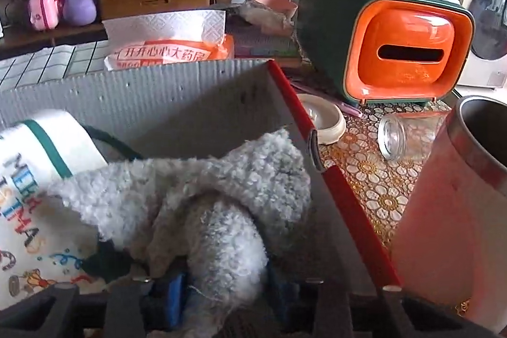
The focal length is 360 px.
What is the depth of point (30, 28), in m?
1.468
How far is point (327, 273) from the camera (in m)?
0.148
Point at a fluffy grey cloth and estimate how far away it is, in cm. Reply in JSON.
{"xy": [209, 200], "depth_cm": 13.7}
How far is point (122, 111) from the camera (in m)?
0.250
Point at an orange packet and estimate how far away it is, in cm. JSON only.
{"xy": [166, 48], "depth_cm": 31.7}
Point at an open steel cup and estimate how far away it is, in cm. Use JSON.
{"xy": [489, 210], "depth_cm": 13.6}
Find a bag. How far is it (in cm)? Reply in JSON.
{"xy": [0, 200], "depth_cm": 16.0}
